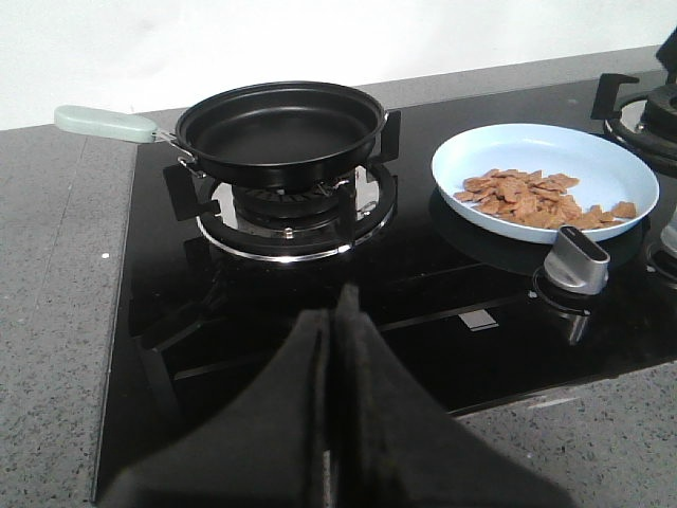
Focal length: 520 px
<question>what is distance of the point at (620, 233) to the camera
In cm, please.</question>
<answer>39.4 centimetres from the camera.</answer>
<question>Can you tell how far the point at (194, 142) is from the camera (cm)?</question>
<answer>I'd say 41.6 centimetres.</answer>
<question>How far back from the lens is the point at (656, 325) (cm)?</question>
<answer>Roughly 34.0 centimetres.</answer>
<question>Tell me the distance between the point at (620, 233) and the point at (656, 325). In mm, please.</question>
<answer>It's about 81 millimetres.</answer>
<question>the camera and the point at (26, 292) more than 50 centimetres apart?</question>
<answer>No.</answer>
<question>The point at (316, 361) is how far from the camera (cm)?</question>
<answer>About 9.6 centimetres.</answer>
